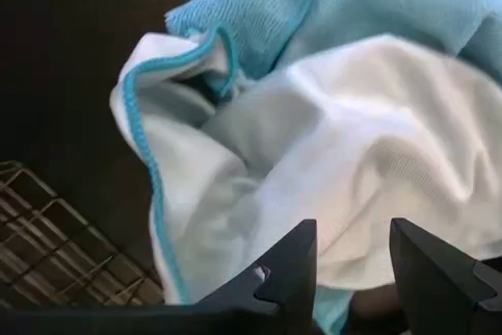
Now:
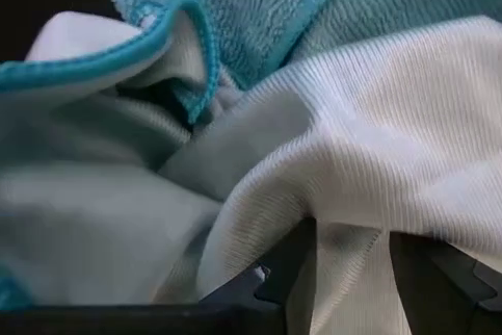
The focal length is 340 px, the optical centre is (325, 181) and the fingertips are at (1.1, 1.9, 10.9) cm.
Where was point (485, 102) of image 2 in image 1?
[394, 83]
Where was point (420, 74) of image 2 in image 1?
[358, 69]
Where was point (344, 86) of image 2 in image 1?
[318, 79]
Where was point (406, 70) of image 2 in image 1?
[350, 67]
